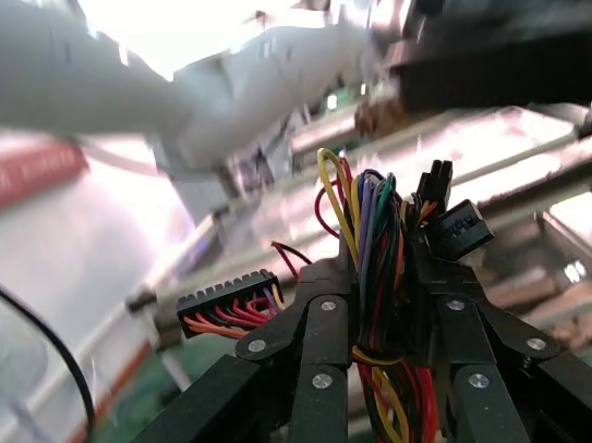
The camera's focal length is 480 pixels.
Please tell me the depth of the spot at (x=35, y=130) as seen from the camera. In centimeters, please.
36.7 cm
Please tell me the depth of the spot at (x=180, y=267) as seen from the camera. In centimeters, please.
133.9 cm
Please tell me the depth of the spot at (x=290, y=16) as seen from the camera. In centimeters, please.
45.8 cm
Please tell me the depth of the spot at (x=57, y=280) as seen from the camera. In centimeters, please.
260.0 cm
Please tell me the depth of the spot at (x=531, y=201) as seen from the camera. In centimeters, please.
91.0 cm
